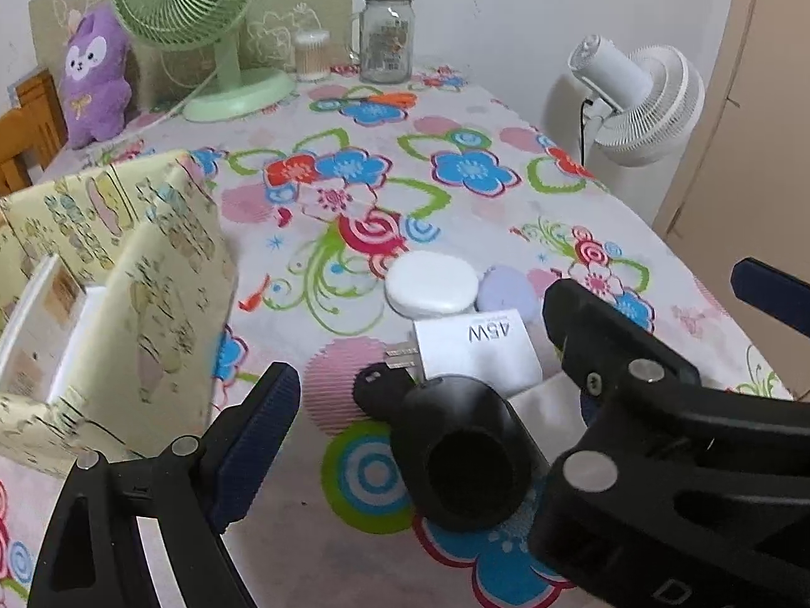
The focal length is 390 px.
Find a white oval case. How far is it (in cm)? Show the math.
Location: (431, 284)
Endpoints: (385, 288), (477, 278)
Span in the image = √((477 - 385)² + (288 - 278)²) = 93 px
Real span ≈ 5.5 cm
Depth = focal length × real span / span in the image = 390 × 5.5 / 93 = 23.1 cm
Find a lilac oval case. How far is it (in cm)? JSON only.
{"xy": [509, 291], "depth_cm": 23.1}
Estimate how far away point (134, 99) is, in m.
0.47
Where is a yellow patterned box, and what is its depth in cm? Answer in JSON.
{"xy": [157, 314], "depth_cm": 12.5}
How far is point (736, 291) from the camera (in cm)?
13.2
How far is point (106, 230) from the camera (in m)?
0.17
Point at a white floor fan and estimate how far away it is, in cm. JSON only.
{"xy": [641, 99], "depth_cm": 63.2}
